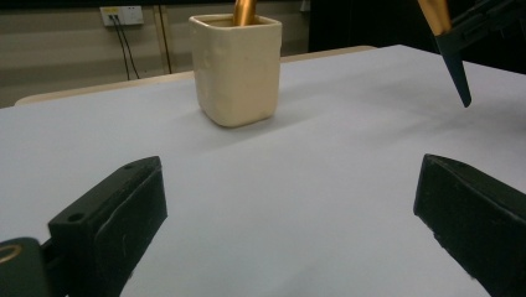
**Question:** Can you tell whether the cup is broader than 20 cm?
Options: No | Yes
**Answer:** No

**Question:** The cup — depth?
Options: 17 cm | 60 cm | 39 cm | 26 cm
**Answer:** 26 cm

